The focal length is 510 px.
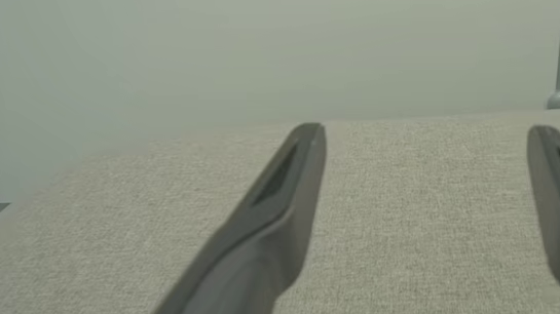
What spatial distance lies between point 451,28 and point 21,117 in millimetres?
672

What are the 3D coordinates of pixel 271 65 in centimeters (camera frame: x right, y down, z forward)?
(-1.1, -13.1, 72.8)

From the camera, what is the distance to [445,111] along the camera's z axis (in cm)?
69.9

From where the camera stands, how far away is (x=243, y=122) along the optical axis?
2.598 ft

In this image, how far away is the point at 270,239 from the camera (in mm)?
81

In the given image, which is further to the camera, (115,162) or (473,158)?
(115,162)

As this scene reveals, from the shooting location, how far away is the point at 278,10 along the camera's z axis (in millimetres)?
682

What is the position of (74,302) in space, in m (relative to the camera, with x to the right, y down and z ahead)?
(-0.107, 0.078, 0.311)

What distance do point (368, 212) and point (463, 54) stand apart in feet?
1.406

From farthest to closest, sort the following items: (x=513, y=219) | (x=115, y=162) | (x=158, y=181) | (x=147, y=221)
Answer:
(x=115, y=162)
(x=158, y=181)
(x=147, y=221)
(x=513, y=219)

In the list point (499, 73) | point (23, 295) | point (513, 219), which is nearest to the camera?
point (513, 219)

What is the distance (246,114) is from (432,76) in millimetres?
285

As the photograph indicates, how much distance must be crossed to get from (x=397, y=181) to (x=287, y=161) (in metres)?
0.246

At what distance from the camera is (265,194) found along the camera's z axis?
0.090 metres

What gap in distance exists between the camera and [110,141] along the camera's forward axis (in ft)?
2.845

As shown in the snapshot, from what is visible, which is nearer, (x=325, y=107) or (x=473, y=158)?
(x=473, y=158)

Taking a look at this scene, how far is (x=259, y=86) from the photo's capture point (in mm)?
752

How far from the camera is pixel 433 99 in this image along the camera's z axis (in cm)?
69.5

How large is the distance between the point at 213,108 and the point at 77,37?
0.206 meters

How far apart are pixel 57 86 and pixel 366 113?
46.0 centimetres

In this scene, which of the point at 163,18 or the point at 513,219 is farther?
the point at 163,18

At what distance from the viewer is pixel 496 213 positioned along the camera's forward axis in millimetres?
280

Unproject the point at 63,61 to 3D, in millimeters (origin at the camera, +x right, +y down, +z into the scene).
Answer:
(-304, -141, 807)
